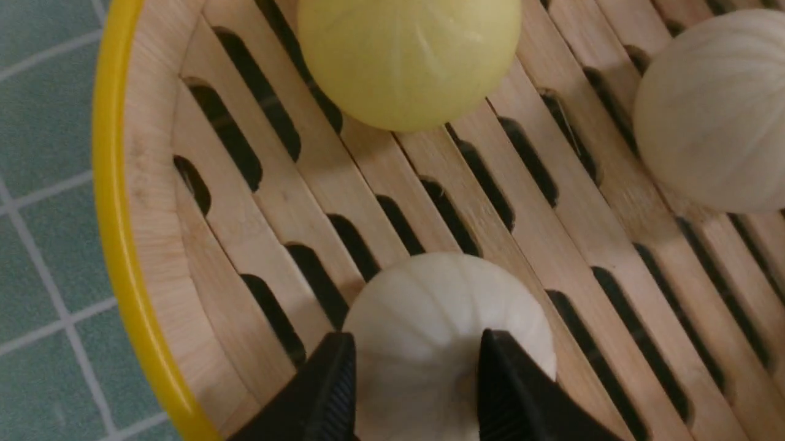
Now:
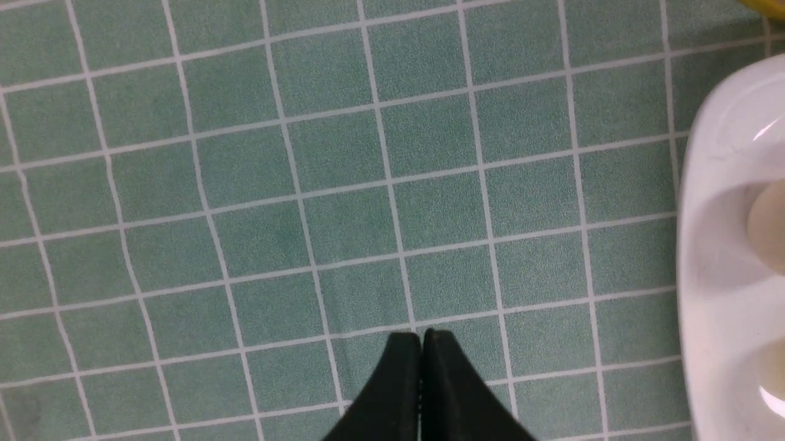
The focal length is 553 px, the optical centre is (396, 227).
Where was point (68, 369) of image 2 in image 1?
out of view
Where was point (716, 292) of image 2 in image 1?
out of view
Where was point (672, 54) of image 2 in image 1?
out of view
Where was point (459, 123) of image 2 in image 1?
out of view
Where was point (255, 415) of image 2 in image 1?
out of view
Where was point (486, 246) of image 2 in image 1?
out of view
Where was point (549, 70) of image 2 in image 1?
out of view
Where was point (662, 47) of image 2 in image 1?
out of view
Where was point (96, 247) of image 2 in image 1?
out of view
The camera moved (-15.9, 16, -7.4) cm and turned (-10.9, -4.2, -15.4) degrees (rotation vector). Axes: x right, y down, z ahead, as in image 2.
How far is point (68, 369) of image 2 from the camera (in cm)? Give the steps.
In image 1: out of view, so can't triangulate
Depth ≈ 31.4 cm
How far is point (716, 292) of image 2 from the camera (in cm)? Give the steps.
In image 1: out of view, so can't triangulate
Depth ≈ 28.7 cm
